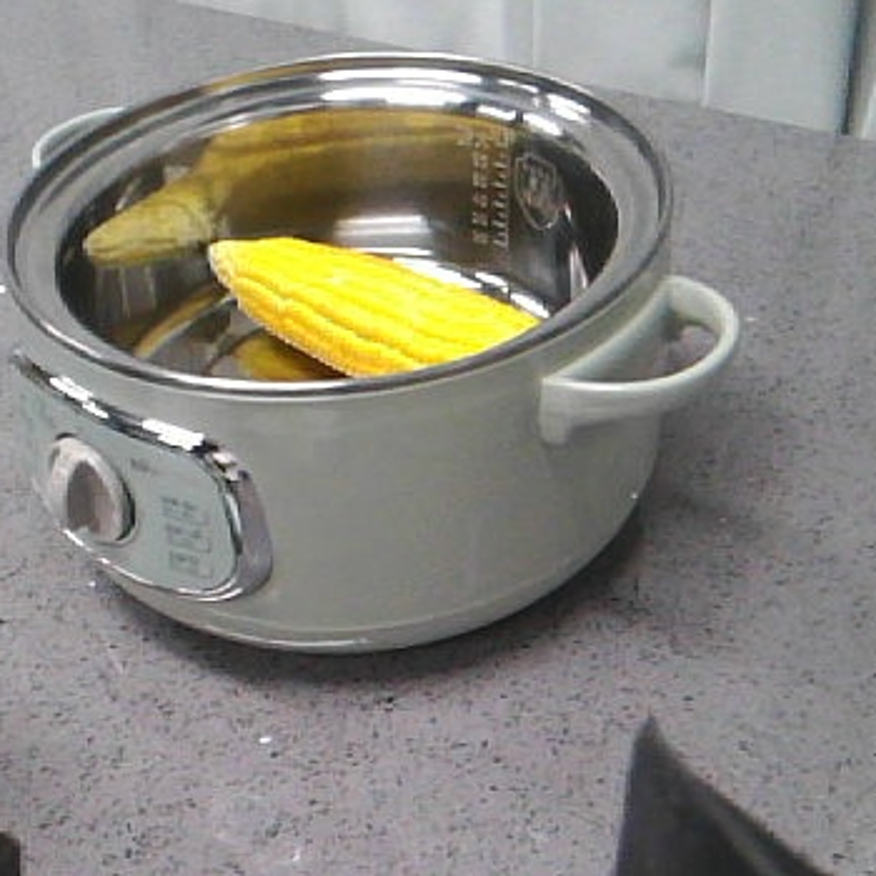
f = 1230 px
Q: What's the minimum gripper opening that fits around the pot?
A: 229 mm.
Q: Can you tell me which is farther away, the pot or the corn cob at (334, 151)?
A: The corn cob.
